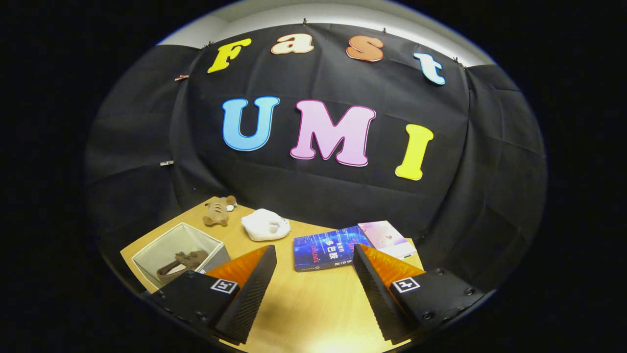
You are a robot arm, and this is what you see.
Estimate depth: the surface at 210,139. 31.0 in.
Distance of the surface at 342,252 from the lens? 19.0 in.
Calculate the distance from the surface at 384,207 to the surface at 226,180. 36.9 in.
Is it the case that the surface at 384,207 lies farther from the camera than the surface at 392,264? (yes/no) Yes.
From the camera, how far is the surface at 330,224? 33.7 in.
